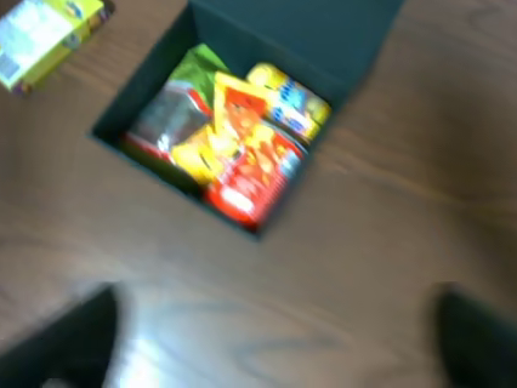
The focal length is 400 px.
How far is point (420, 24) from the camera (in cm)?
51.5
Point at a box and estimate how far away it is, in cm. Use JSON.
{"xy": [297, 11], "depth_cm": 45.4}
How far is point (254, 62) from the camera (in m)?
0.453
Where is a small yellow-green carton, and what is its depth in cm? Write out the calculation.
Location: (52, 22)
Endpoints: (18, 5), (64, 56)
Apparent span = √((64 - 18)² + (56 - 5)²) = 69 px
Actual span ≈ 7.7 cm
Depth = focal length · actual span / apparent span = 400 · 7.7 / 69 = 44.6 cm
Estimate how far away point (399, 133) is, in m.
0.477
